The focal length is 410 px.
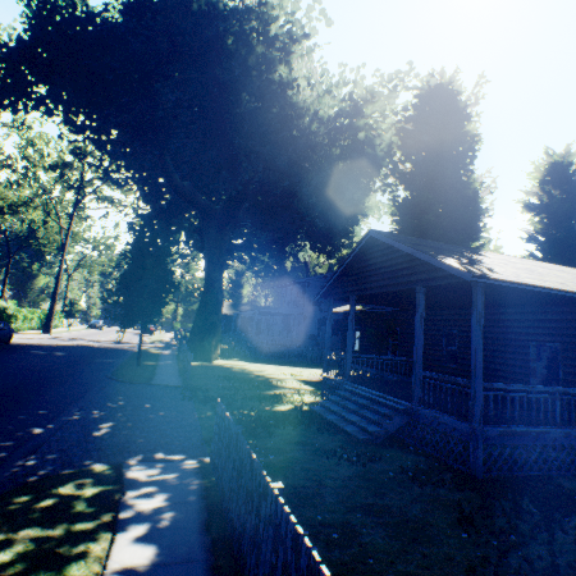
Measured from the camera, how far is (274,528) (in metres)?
4.18

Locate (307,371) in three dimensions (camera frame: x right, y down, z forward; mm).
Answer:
(1607, 6031, 31282)

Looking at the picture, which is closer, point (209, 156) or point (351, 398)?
point (351, 398)

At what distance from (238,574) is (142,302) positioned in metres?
20.4

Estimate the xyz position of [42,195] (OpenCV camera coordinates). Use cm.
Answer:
(-2824, -1108, 4915)

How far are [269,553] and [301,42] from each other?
2894 centimetres

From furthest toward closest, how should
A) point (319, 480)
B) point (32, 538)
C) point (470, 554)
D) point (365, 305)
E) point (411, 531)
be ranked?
point (365, 305) > point (319, 480) > point (411, 531) > point (470, 554) > point (32, 538)

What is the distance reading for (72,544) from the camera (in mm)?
5510

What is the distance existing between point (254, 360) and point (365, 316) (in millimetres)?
14102

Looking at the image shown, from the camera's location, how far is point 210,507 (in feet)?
22.3

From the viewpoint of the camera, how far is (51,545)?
5458 millimetres

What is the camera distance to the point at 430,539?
253 inches

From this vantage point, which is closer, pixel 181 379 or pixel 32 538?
pixel 32 538

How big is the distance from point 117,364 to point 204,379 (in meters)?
6.72

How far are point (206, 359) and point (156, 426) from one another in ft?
67.4

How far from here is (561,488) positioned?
900 centimetres

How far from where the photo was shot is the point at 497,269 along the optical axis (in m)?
10.9

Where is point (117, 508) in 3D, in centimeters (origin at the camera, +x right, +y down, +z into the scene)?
(-242, 312, 654)

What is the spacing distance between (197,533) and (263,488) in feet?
6.24

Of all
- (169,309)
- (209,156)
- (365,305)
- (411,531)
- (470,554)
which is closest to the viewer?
(470,554)

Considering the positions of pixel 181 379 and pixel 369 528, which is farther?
pixel 181 379

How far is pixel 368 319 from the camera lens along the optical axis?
1033 inches

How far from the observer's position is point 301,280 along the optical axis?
43.5 metres
